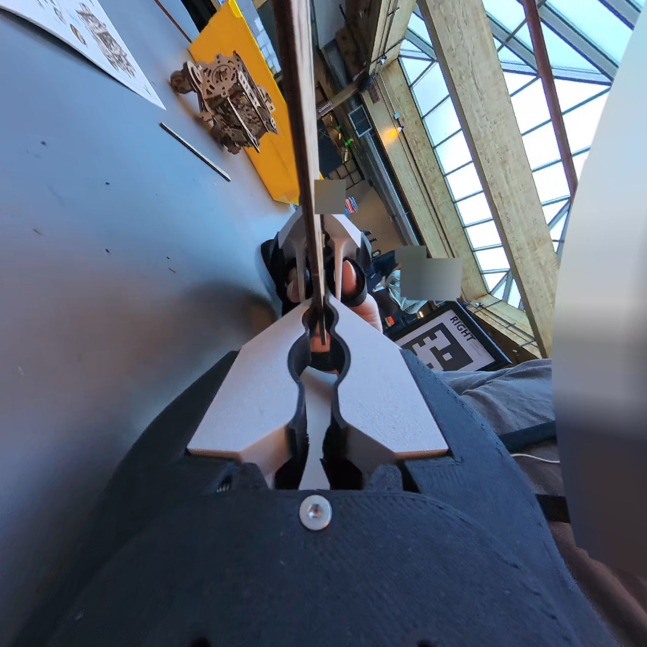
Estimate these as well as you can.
From where this photo was taken, how far away is the thin wooden parts sheet at (301, 105)? Tell me briefly.
Approximately 6.4 cm.
If I'm looking through this camera, how far away is the thin wooden stick at (194, 150)? Tell me briefly.
It's 27.1 cm away.
How much distance lies between the grey table at (105, 245) and the thin wooden parts sheet at (301, 105), point to point? Tell me briefly.
approx 11.6 cm
Which sits closer to the camera, the partly built wooden model at (224, 105) or pixel (496, 25), in this frame? Tell me briefly.
Should be the partly built wooden model at (224, 105).
Which is further into the scene, pixel (382, 301) or the grey table at (105, 245)? Tell me briefly.
Looks like pixel (382, 301).
Depth of pixel (212, 314) from the viewer? Tell me briefly.
I'd say 17.9 cm.
